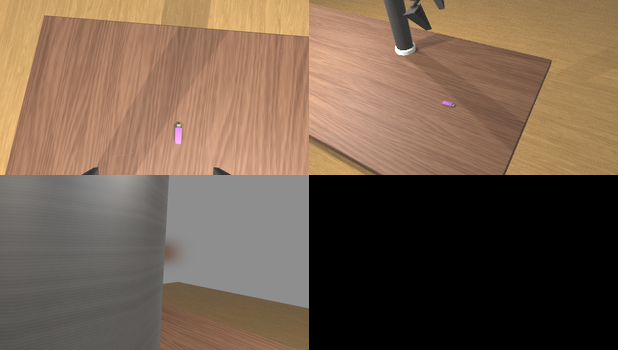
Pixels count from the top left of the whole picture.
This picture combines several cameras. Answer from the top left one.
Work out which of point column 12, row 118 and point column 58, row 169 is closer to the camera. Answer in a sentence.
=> Point column 58, row 169 is closer to the camera.
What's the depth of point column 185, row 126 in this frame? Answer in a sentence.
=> I'd estimate 44.8 centimetres.
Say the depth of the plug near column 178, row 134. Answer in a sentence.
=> It's about 43.9 centimetres away.
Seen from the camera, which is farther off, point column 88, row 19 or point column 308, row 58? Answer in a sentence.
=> The farther one is point column 88, row 19.
